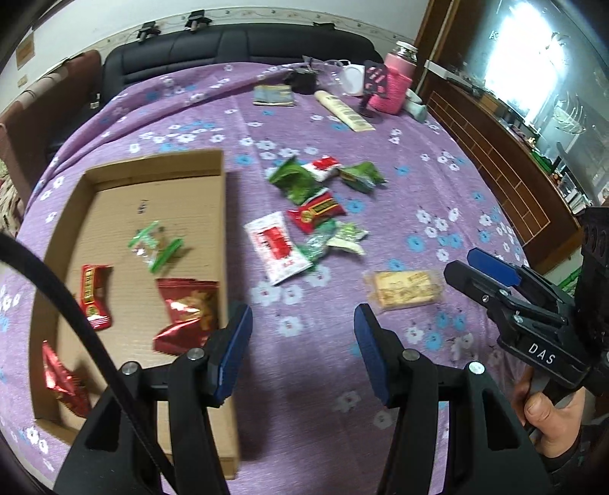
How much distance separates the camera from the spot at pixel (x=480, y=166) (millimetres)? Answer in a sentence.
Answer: I'd estimate 764 mm.
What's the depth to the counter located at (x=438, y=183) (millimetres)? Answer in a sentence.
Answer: It's about 321 mm away.
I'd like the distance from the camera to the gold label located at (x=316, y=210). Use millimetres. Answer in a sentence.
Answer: The depth is 229 mm.
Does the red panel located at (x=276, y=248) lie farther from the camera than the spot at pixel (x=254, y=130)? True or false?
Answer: false
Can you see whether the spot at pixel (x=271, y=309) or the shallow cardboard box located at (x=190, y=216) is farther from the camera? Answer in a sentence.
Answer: The shallow cardboard box located at (x=190, y=216) is the farther one.
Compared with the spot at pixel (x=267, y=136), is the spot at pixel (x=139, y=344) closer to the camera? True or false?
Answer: true
